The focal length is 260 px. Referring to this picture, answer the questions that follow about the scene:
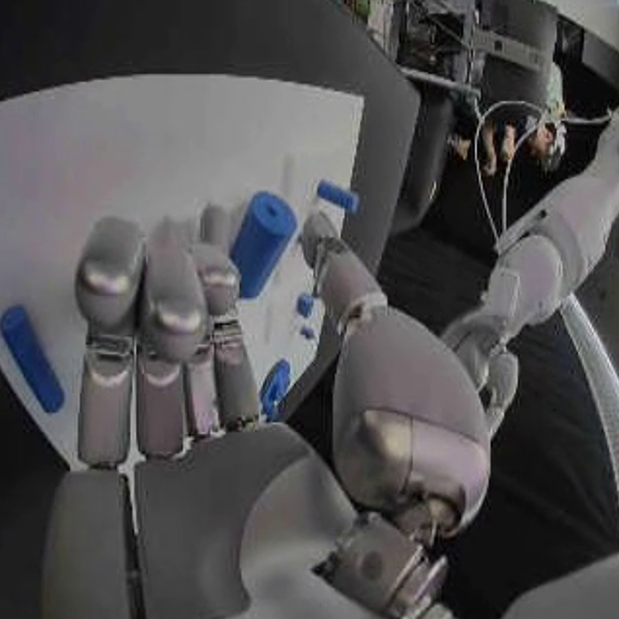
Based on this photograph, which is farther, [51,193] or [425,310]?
[425,310]

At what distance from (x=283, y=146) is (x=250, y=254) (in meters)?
0.08

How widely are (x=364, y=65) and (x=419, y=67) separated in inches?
42.19

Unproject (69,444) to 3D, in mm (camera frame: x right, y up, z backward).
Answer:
(-156, -80, -119)

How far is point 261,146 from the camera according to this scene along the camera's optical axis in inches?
6.71

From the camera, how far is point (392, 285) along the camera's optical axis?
188.6 cm

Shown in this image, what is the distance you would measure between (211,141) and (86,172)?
0.244ft

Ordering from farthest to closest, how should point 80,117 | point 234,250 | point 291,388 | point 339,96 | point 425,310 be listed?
point 425,310 > point 291,388 > point 339,96 > point 234,250 > point 80,117

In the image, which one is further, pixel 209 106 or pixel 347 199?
pixel 347 199

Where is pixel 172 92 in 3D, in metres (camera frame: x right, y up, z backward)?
(-0.067, 0.088, -0.100)

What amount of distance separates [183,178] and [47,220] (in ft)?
0.25

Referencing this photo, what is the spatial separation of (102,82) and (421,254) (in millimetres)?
2610

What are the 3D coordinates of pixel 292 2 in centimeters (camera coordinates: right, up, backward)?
(-0.4, 17.7, -13.5)

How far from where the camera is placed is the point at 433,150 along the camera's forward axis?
1.17 metres

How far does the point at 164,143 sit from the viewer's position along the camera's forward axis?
0.11 meters

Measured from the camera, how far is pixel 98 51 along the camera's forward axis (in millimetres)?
62

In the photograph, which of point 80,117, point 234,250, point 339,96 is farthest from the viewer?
point 339,96

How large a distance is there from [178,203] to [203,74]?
6.2 centimetres

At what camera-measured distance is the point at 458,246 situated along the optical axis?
2797mm

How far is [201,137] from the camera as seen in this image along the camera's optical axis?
0.13m

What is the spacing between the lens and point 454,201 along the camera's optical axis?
104.00 inches

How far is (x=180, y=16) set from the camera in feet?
0.28

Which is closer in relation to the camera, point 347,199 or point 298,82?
point 298,82
